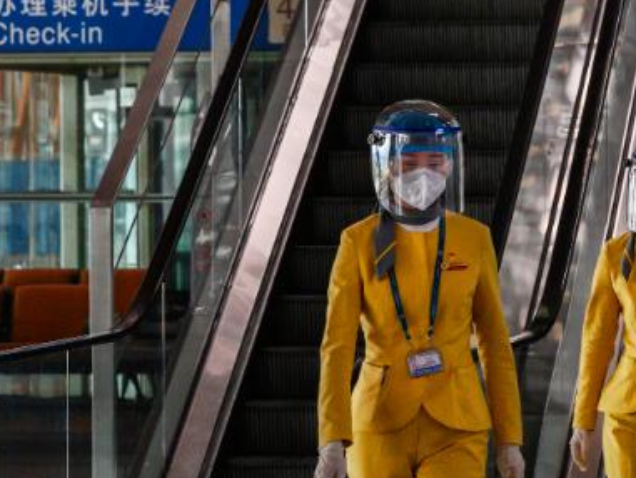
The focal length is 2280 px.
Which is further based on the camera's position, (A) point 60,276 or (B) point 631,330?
(A) point 60,276

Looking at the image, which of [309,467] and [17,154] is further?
[17,154]

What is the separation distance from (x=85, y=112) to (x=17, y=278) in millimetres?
5163

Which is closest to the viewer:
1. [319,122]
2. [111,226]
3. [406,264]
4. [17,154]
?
[406,264]

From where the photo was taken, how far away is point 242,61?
1034cm

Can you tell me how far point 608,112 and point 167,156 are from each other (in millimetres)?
1984

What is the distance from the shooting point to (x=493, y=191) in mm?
10868

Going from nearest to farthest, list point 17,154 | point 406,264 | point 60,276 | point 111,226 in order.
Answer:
point 406,264
point 111,226
point 60,276
point 17,154

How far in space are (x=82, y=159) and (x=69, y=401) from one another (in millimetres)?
18819

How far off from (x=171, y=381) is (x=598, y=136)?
219 cm

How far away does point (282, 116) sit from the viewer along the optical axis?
11.1 metres

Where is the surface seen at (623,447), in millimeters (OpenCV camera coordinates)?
(938, 638, 6982)

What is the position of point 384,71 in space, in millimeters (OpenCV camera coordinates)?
(339, -852, 11580)

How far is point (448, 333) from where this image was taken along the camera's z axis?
6.23m

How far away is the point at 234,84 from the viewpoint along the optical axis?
10.2 meters

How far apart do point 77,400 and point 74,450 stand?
0.60 ft

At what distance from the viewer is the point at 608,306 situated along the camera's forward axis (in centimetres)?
711

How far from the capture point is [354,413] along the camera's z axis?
6.25 m

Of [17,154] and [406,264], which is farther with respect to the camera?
[17,154]

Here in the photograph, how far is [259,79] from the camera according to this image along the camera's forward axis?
1076 cm

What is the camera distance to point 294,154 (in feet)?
35.6

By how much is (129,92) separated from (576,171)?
58.3 feet

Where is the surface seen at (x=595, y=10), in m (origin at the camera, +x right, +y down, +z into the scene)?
(1.33, -1.09, 10.94)
